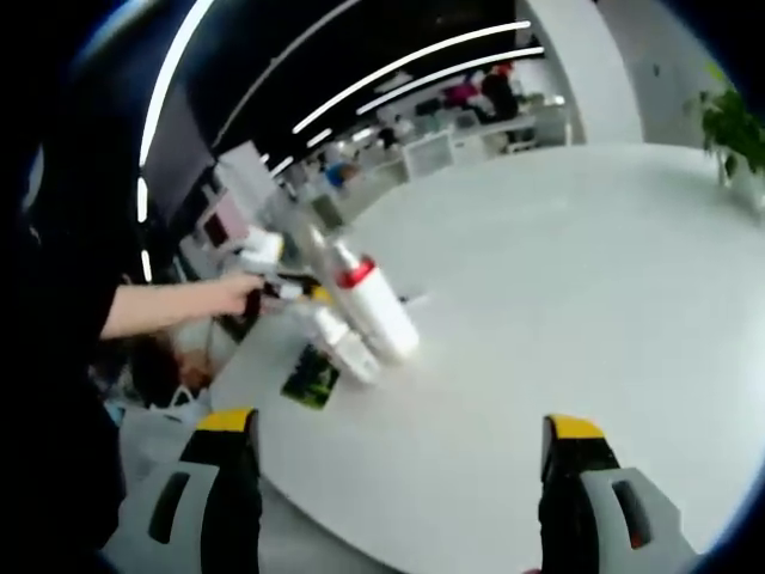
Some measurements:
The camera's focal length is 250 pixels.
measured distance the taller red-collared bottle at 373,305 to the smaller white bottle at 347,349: 5.2 cm
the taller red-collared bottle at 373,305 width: 5.2 cm
